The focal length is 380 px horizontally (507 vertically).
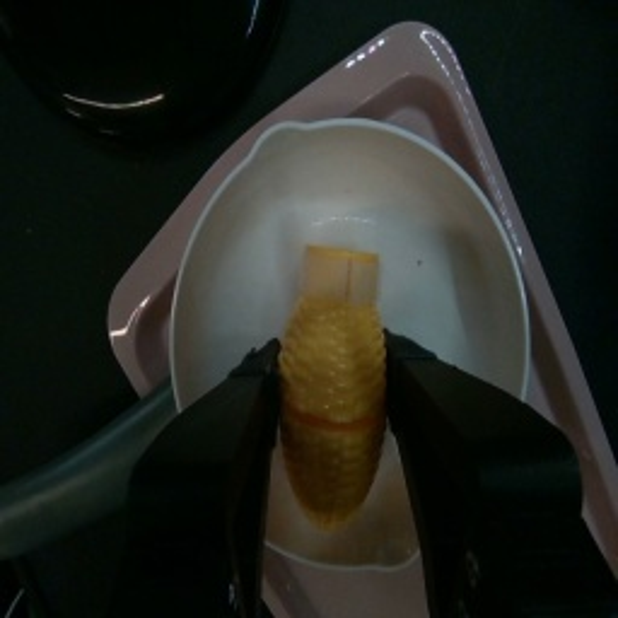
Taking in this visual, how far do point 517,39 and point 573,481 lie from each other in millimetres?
142

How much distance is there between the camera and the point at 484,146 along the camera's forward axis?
150mm

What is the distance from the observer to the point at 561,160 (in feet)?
0.530

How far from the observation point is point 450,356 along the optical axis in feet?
0.515

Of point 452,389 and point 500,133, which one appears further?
point 500,133

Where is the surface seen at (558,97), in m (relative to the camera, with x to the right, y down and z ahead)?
(0.105, -0.066, 0.158)

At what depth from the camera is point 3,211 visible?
0.176 metres

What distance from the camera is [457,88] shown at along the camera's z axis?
0.147m

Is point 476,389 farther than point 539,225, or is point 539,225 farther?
point 539,225

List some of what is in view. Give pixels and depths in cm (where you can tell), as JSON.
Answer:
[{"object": "pale pinkish round dish", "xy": [230, 230]}, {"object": "pink tray", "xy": [411, 61], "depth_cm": 14.7}, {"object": "corn", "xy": [334, 411]}]

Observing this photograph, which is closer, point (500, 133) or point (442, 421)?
point (442, 421)

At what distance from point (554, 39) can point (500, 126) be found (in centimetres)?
3.3

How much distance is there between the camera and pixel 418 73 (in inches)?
5.80

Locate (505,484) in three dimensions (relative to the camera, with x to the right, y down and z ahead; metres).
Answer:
(0.037, 0.025, 0.071)

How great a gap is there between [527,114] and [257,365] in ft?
0.454

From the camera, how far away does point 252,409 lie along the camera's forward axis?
0.308 ft

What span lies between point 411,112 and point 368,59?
0.025 metres

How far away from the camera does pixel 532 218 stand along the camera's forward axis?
0.542 feet
